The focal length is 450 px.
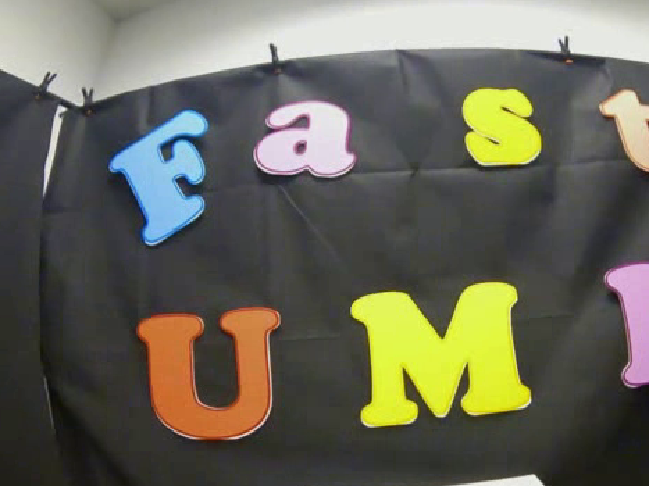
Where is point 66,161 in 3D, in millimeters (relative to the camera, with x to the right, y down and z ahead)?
(-668, -266, 1001)

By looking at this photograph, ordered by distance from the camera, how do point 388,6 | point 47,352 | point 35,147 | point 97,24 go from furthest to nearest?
point 97,24, point 388,6, point 35,147, point 47,352

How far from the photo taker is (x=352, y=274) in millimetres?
860

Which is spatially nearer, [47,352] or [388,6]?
[47,352]

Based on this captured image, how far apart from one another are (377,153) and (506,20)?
2.394ft

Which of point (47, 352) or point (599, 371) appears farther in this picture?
point (47, 352)

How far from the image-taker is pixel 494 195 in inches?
34.53

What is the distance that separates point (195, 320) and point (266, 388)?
0.688 ft

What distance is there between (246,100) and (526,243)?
0.740m

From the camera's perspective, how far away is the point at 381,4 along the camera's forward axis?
133.6cm

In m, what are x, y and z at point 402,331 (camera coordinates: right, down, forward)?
(0.147, 0.189, 0.815)

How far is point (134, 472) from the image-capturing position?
746 millimetres

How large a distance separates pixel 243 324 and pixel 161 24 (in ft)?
4.846

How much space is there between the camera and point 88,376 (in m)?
0.812

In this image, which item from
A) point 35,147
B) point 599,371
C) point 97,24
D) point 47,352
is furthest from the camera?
point 97,24

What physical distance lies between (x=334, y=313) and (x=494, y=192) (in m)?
0.437

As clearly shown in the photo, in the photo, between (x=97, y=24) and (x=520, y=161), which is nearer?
(x=520, y=161)

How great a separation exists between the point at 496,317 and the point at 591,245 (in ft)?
0.929

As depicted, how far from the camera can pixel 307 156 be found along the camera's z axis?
952 mm

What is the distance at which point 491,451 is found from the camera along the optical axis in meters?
0.719

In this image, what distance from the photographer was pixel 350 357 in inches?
31.94

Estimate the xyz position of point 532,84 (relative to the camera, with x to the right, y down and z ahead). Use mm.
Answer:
(503, -480, 973)

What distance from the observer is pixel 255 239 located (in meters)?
0.902
